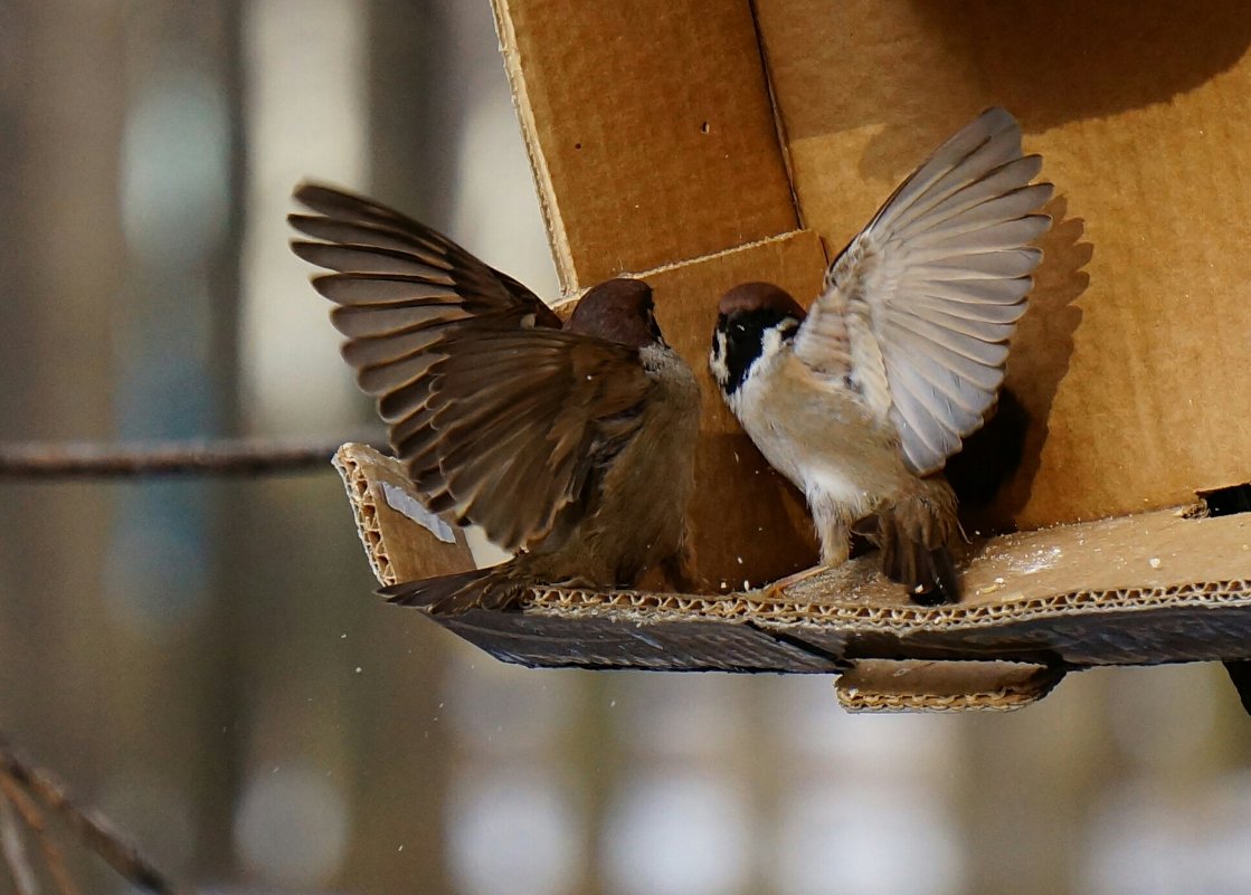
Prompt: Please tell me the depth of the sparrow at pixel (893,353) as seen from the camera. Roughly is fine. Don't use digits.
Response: twenty-one inches

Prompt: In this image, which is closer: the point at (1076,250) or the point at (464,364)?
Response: the point at (464,364)

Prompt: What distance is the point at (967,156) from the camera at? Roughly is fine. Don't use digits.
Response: twenty inches

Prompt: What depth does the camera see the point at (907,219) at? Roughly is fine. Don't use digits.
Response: twenty-one inches

